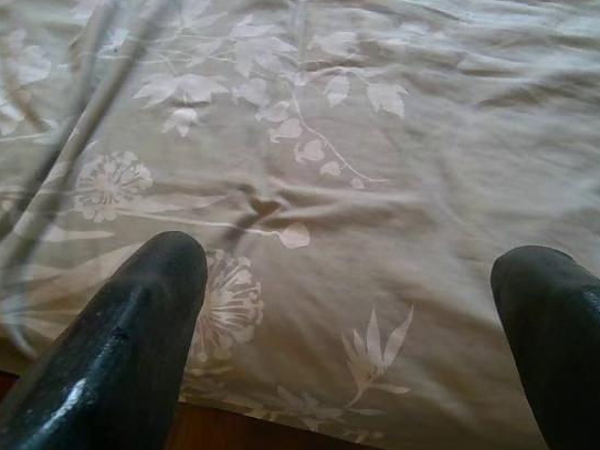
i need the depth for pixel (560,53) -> ~15.5 in
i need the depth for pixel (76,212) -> ~13.1 in
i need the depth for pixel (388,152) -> ~13.9 in
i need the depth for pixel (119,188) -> ~13.4 in
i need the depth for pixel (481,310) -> ~11.7 in
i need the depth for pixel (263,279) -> ~12.3 in
